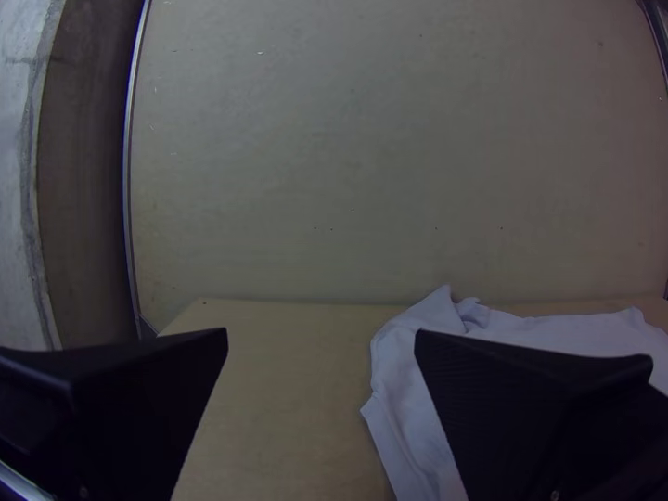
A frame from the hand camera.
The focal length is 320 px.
Prompt: For the point at (x=417, y=439) and the point at (x=232, y=289), whose distance to the camera is larger? Answer in JSON.
Response: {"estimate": "point at (x=232, y=289)"}

Prompt: Looking at this photo, what's the depth of the point at (x=427, y=88)? (Unit: inches) Answer in JSON.
Response: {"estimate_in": 20.5}

Prompt: What's the distance to the point at (x=319, y=244) from the camera position? (Unit: inches) Answer in JSON.
Response: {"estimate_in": 22.6}

Prompt: Does the point at (x=381, y=311) sit beyond the 40 inches mark from the camera? Answer in JSON.
Response: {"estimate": false}

Prompt: How far from the camera would you say the point at (x=267, y=176) is? (Unit: inches) Answer in JSON.
Response: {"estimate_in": 21.6}

